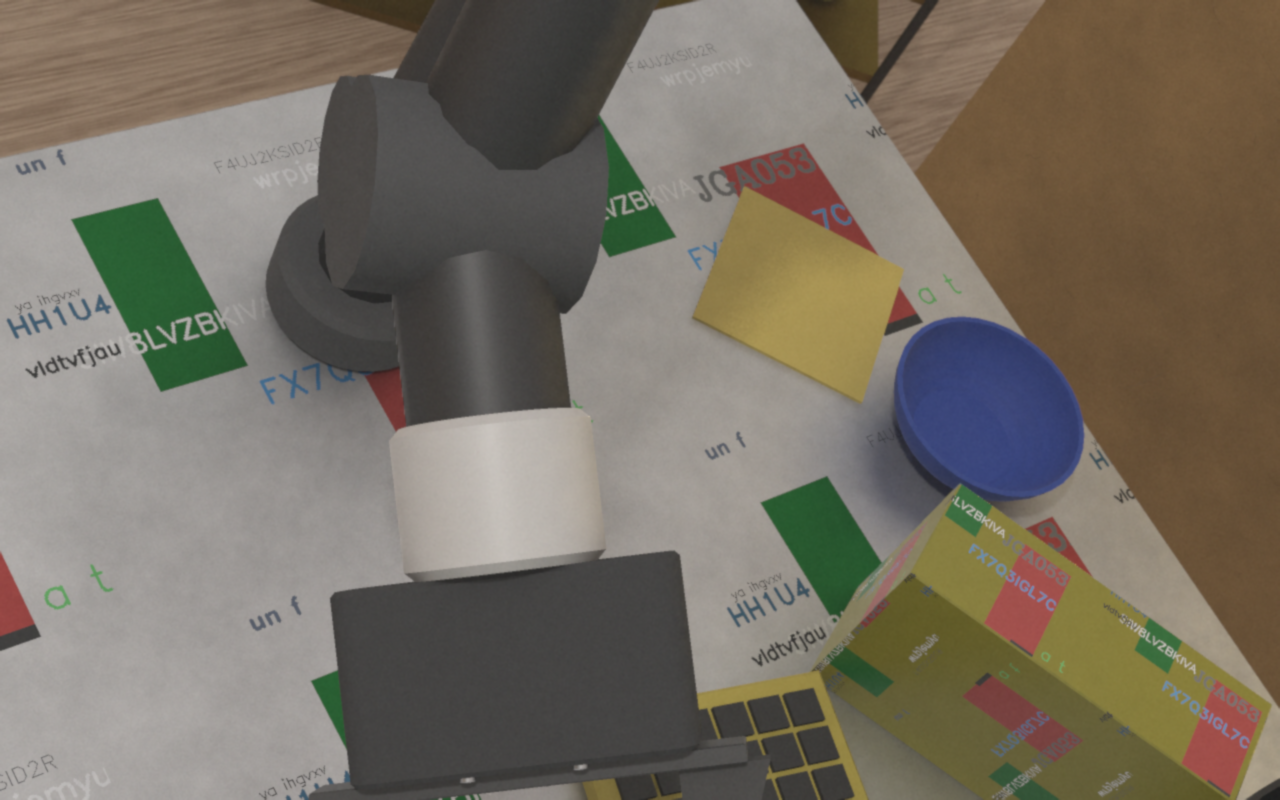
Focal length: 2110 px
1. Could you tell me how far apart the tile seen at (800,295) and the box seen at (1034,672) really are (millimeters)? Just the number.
281
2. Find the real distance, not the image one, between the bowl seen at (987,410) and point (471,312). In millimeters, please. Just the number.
554
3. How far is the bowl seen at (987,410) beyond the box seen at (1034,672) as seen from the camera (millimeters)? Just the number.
205
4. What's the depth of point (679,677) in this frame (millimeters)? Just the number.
624
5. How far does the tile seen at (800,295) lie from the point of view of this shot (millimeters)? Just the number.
1125
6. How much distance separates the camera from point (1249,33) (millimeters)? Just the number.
1381
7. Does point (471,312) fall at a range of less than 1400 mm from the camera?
yes
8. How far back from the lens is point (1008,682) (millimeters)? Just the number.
935
